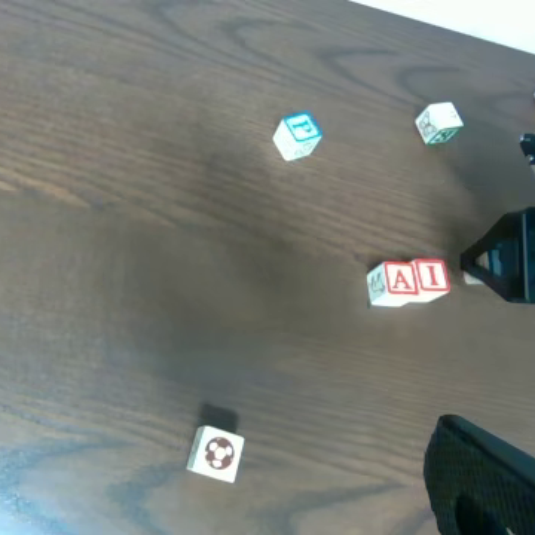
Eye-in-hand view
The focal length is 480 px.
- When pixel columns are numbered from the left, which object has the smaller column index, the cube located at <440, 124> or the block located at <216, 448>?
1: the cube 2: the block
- 2
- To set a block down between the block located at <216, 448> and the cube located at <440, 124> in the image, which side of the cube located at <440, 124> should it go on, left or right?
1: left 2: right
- 1
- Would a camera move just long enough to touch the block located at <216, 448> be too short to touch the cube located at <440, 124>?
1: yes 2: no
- 1
